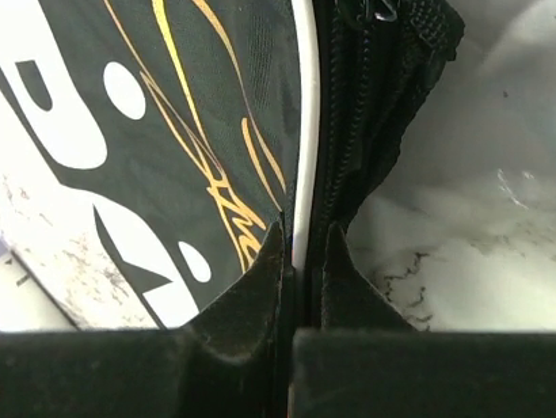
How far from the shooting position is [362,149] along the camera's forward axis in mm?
119

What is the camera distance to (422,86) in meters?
0.111

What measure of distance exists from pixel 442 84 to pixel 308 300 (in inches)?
2.42

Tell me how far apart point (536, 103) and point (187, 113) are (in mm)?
133

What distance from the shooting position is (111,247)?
0.403 m

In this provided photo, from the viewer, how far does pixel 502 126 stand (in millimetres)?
116

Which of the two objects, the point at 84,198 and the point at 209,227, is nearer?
the point at 209,227

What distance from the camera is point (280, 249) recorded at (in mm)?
123

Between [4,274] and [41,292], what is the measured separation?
0.160 feet

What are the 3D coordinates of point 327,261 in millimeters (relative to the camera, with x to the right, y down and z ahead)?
(11, 11, 113)

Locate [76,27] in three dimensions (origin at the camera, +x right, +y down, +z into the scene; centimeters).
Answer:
(-8.6, -7.8, 23.2)

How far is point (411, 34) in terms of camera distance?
0.104 meters

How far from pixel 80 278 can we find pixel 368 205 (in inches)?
17.42

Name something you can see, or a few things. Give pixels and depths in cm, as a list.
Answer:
- bag (125, 2): 18.9 cm

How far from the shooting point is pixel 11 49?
30.2 centimetres

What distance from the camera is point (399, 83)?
0.110 meters

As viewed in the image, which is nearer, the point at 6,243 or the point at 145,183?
the point at 145,183

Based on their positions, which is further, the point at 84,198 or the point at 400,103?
the point at 84,198
